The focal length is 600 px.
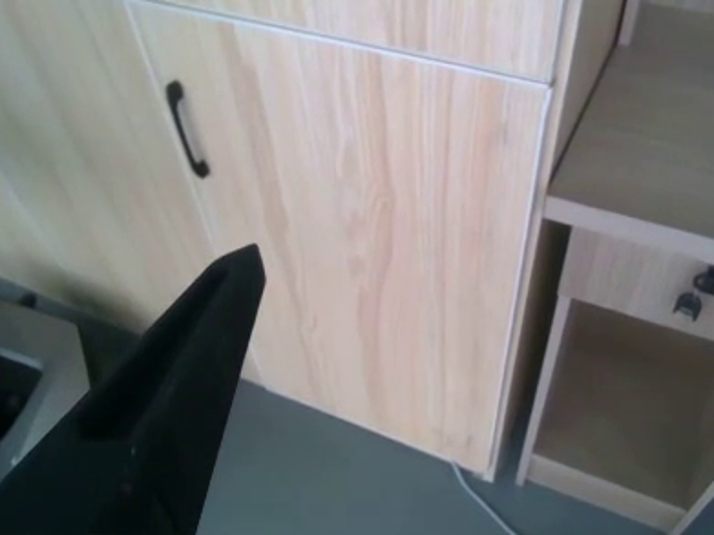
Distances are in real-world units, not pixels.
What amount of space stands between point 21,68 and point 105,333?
66.2 cm

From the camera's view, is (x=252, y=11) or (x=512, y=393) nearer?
(x=252, y=11)

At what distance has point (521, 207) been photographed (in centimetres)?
56.8

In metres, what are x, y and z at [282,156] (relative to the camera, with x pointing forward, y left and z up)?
(0.678, 0.079, 0.120)

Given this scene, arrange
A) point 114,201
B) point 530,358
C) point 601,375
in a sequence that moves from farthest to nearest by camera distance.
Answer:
1. point 601,375
2. point 114,201
3. point 530,358

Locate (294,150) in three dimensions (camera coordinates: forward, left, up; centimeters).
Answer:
(66.2, 6.4, 12.3)

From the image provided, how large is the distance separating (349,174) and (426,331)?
0.241 m

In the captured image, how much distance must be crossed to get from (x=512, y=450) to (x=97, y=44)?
851 millimetres

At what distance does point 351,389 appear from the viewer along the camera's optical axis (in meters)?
0.971

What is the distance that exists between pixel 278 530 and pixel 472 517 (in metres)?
0.328

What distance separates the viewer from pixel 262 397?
118.9 centimetres

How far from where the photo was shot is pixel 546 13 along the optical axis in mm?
441

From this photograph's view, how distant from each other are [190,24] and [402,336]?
43.9 cm

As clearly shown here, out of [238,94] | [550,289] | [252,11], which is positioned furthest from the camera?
[550,289]

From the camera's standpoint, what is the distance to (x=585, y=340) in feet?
3.477

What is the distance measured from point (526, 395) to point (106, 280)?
0.746 metres

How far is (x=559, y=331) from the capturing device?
2.283ft

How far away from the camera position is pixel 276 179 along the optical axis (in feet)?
2.326

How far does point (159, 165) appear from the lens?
796mm

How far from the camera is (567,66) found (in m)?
0.473

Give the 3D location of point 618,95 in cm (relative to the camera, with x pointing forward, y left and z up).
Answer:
(64.3, -29.1, 19.1)

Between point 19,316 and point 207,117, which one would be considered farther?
point 19,316
